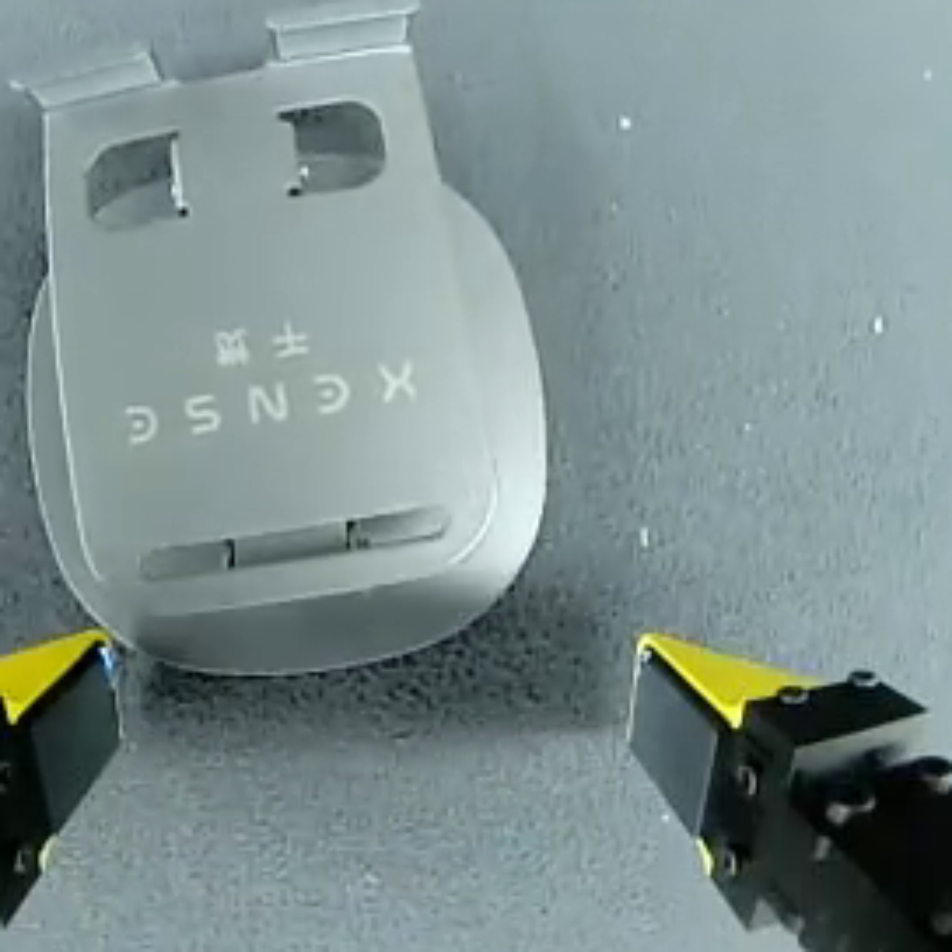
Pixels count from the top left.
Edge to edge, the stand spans 8.2 cm.
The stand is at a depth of 9.7 cm.
